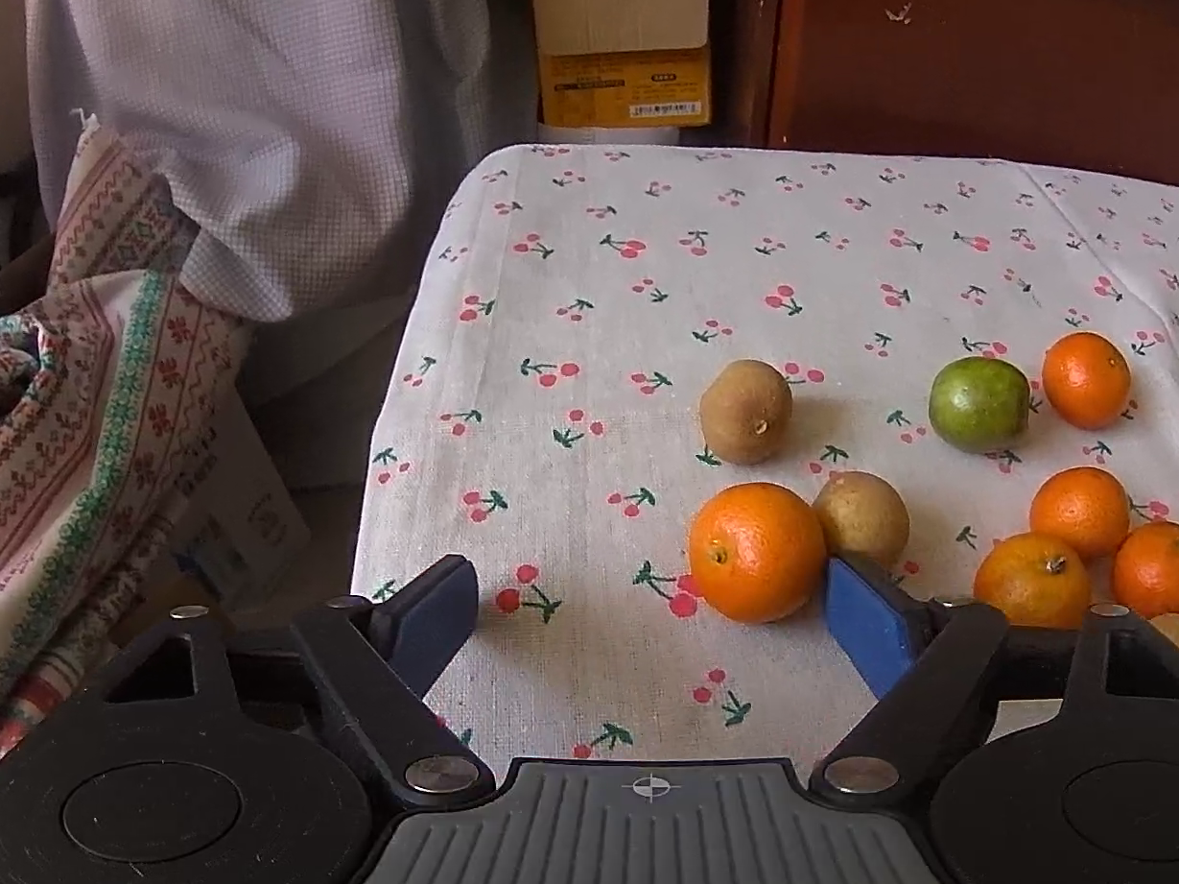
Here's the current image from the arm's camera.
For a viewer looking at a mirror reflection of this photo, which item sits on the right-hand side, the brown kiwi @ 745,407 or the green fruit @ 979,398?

The brown kiwi

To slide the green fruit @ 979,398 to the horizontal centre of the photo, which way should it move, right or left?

Left

